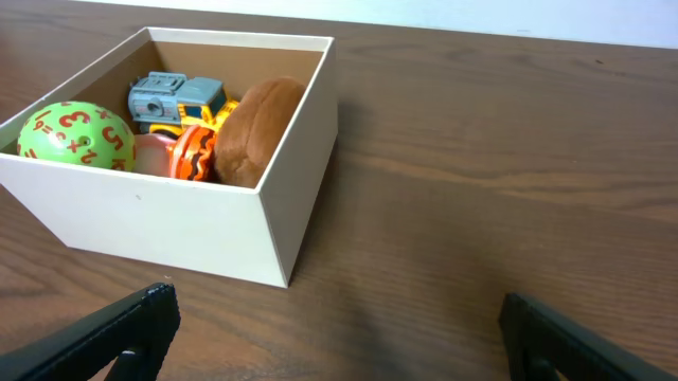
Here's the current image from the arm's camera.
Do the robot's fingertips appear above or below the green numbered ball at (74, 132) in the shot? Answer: Below
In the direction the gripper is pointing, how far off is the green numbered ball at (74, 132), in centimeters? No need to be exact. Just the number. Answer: 14
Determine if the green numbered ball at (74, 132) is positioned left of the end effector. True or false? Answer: True
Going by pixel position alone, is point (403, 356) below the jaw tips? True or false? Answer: True
